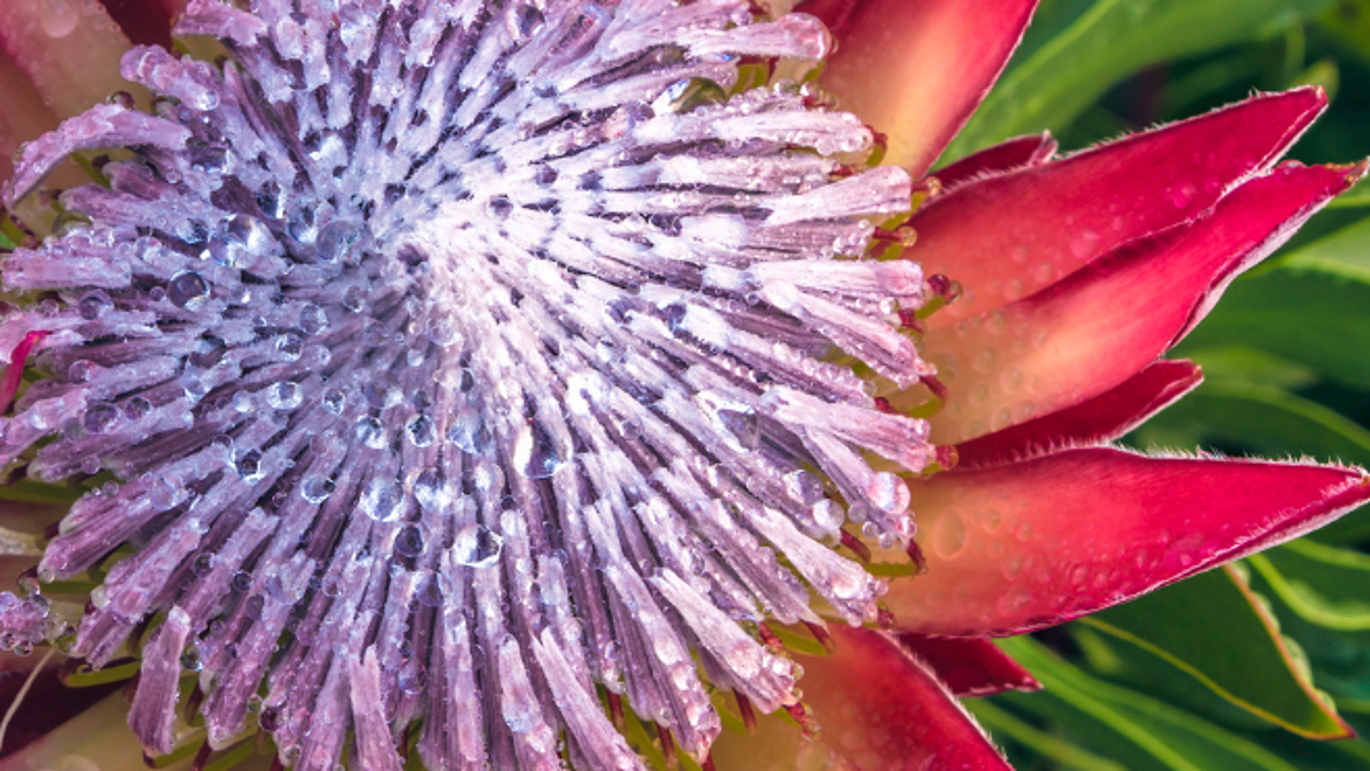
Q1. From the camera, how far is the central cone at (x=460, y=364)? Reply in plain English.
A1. Maybe 11.5in.

